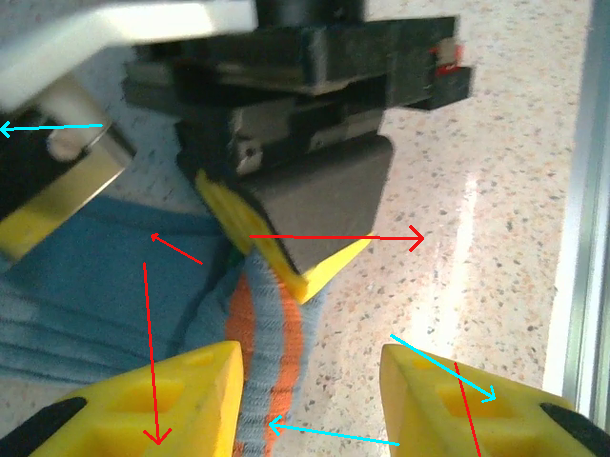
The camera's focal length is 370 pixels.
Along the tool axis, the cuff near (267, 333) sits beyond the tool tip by 3 centimeters.
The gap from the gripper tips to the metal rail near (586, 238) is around 19 centimeters.
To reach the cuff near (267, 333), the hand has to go left.
